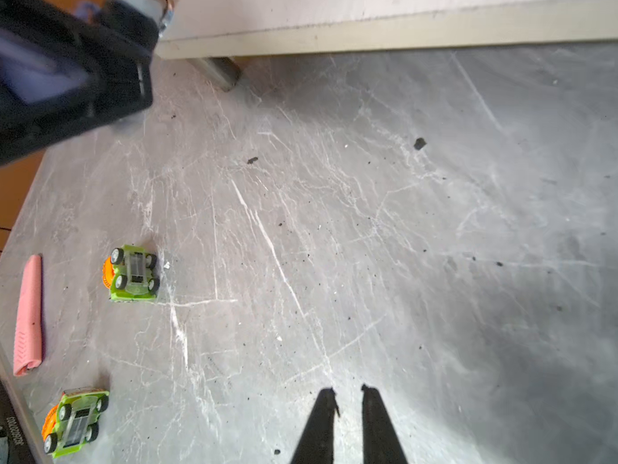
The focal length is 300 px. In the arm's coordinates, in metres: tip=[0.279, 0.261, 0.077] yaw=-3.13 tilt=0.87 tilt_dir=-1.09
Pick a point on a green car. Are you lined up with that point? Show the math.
Green car: pixel (135, 285)
Where the gripper would land if it went straight down: (405, 374)
Offset right in the picture ≈ -0.216 m
Offset up in the picture ≈ 0.051 m
Picture right, in the arm's axes = (cos(yaw), sin(yaw)) = (cos(-3.13), sin(-3.13)) = (-1.000, -0.012)
Picture up, in the arm's axes = (-sin(yaw), cos(yaw)) = (0.012, -1.000)
Move = offset right × picture right + offset up × picture up = -0.216 × (-1.000, -0.012) + 0.051 × (0.012, -1.000) = (0.217, -0.048) m
New position = tip + move = (0.279, 0.261) + (0.217, -0.048) = (0.496, 0.213) m
Distance to move = √(0.217² + (-0.048)²) = 0.222 m
Lined up (within 0.02 m)? 0.222 ≥ 0.02, so no
